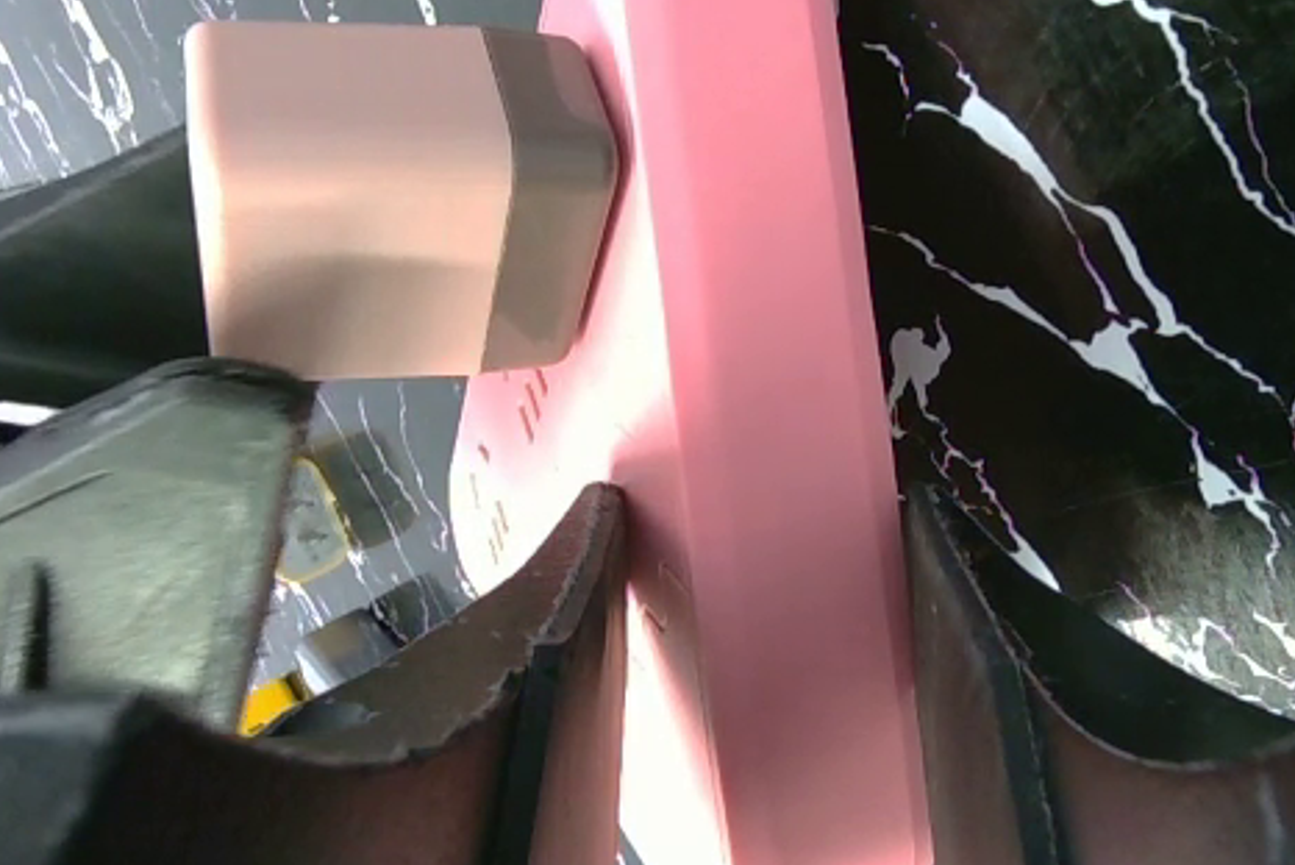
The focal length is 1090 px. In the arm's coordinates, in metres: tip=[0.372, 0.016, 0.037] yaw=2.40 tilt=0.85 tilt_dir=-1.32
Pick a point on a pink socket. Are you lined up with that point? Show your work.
Pink socket: pixel (715, 390)
Going straight down, the gripper lands at: (919, 428)
Offset right in the image ≈ 0.005 m (as if seen from straight overhead; perspective puts the point's pixel left of the landing spot)
Offset up in the image ≈ 0.025 m
Image right, in the arm's axes = (cos(yaw), sin(yaw)) = (cos(2.40), sin(2.40)) = (-0.737, 0.675)
Image up, in the arm's axes = (-sin(yaw), cos(yaw)) = (-0.675, -0.737)
Move = offset right × image right + offset up × image up = 0.005 × (-0.737, 0.675) + 0.025 × (-0.675, -0.737) = (-0.021, -0.015) m
New position = tip + move = (0.372, 0.016) + (-0.021, -0.015) = (0.351, 0.001) m
Distance to move = √((-0.021)² + (-0.015)²) = 0.026 m
Lined up (within 0.02 m)? 0.026 ≥ 0.02, so no
